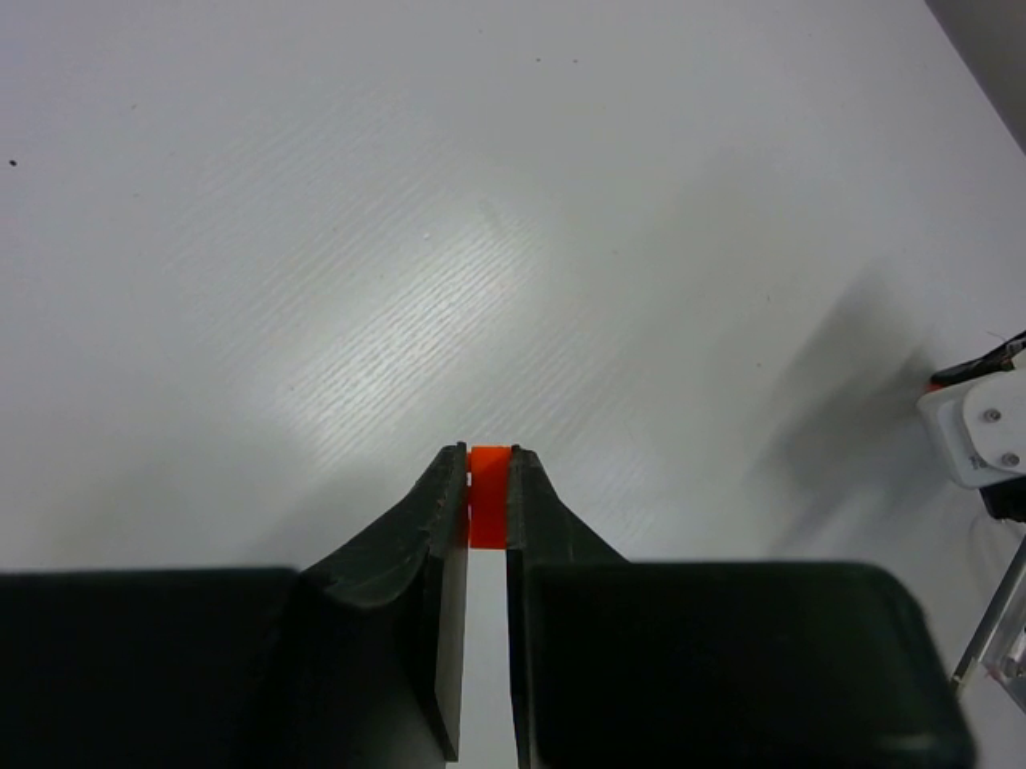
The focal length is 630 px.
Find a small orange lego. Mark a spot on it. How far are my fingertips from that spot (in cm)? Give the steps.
Where the fingertips would meet: at (490, 463), depth ≈ 14.9 cm
Small orange lego: at (488, 499), depth ≈ 13.3 cm
Ahead = object depth - fingertip depth = 13.3 - 14.9 = -1.6 cm
Right of the fingertips ≈ 0.0 cm
Down from the fingertips ≈ 0.6 cm
Straight-line distance = √(ahead² + right² + down²) = √((-1.6)² + 0.0² + 0.6²) = 1.7 cm
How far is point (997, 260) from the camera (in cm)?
45.3
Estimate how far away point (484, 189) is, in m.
0.31
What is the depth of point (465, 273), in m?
0.30
